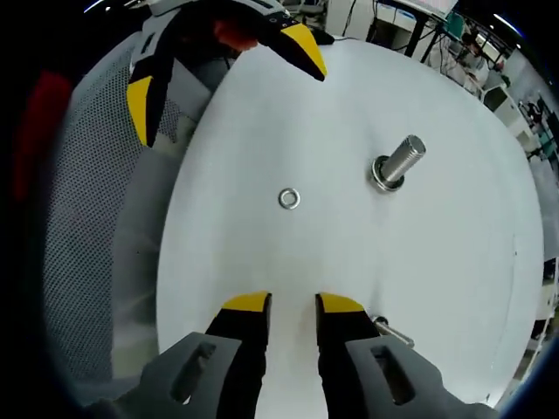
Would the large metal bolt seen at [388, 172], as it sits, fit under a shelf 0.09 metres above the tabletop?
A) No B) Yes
B
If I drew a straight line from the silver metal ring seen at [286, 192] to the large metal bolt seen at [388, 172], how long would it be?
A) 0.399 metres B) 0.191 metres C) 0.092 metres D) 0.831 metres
C
